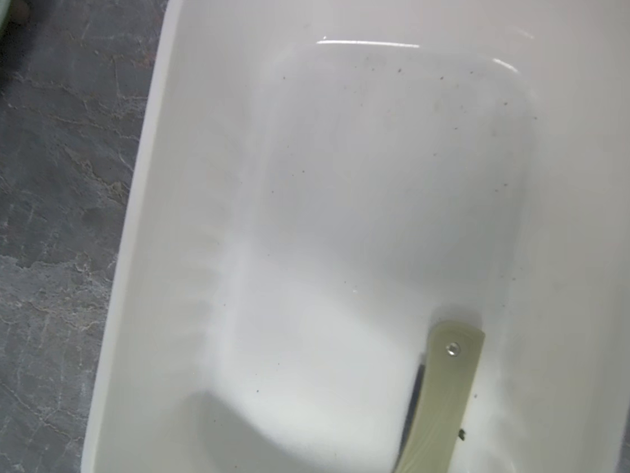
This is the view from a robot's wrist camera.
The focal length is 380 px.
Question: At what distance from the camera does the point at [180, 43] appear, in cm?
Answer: ~14.6 centimetres

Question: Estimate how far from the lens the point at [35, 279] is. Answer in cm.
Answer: ~21.6 centimetres

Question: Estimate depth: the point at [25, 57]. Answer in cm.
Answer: ~23.4 centimetres

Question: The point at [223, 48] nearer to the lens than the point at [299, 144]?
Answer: Yes

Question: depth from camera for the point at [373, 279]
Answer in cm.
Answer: ~18.2 centimetres

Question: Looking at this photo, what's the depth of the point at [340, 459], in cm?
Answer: ~17.3 centimetres

